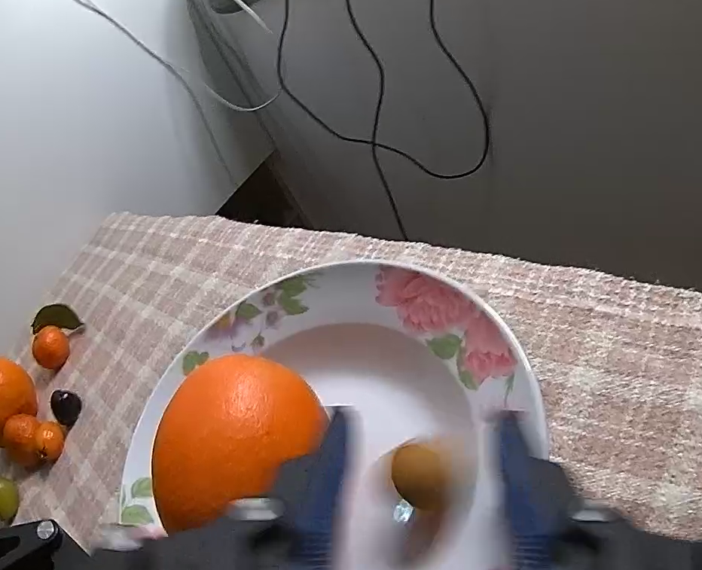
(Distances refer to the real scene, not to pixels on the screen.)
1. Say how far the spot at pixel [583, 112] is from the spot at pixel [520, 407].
~15.2 inches
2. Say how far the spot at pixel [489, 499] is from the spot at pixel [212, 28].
~26.8 inches
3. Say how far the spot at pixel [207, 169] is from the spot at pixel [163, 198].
~3.3 inches
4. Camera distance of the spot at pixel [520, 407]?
~5.1 inches
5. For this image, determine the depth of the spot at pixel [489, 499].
~4.8 inches
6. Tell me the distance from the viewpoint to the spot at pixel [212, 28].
~22.9 inches
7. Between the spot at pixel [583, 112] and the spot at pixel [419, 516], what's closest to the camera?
The spot at pixel [419, 516]
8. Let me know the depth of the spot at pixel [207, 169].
~25.6 inches
